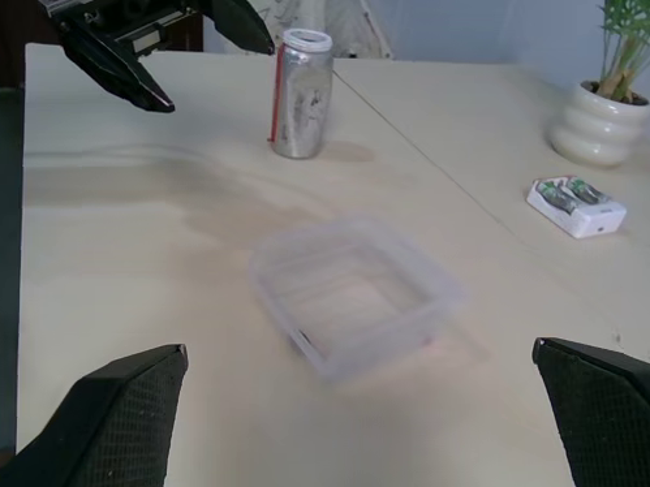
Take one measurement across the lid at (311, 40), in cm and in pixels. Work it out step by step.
Actual span ≈ 4.3 cm
Edge pixels: (282, 36), (331, 44)
Span in the image = √((331 - 282)² + (44 - 36)²) = 50 px
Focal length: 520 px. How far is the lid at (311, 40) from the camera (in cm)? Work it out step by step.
Distance from the camera = focal length · actual span / span in the image = 520 · 4.3 / 50 = 44.7 cm
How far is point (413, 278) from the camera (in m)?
0.39
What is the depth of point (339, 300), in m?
0.36
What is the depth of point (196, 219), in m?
0.42
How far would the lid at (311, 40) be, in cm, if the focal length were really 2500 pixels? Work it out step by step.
Distance from the camera = focal length · actual span / span in the image = 2500 · 4.3 / 50 = 215.0 cm
